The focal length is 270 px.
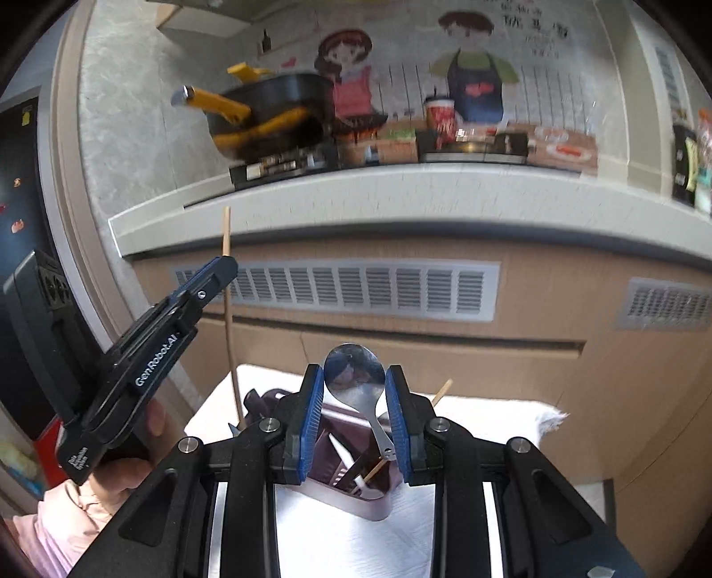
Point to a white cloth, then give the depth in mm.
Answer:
(481, 422), 345 mm

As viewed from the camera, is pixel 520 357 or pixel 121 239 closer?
pixel 520 357

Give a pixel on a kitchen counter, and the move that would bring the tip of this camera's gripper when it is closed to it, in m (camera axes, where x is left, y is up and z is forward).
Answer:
[400, 195], offset (-0.044, 0.141, 0.124)

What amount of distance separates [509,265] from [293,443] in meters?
0.290

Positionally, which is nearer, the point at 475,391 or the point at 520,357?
the point at 520,357

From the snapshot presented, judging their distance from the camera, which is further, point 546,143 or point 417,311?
point 546,143

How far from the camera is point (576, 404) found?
328mm

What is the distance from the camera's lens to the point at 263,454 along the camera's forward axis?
6.5cm

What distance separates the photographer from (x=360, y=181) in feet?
0.846

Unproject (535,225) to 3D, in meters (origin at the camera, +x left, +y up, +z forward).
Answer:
(-0.178, 0.075, 0.219)

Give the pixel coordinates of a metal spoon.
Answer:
[353,373]

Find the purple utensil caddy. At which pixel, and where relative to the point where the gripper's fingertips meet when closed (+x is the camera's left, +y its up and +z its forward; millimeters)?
[378, 511], offset (-24, -180, 93)

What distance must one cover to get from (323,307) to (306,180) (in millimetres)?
182

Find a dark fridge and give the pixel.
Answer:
(17, 222)

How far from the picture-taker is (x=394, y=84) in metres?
0.618

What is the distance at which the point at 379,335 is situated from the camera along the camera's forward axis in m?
0.401

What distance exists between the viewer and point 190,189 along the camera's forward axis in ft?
2.249

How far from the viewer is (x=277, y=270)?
385mm

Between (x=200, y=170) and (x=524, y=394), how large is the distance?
3.358 ft

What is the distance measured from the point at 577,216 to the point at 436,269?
175 millimetres

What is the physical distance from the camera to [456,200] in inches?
9.31

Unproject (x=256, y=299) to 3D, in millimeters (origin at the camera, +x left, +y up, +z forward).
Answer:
(161, 4, 431)
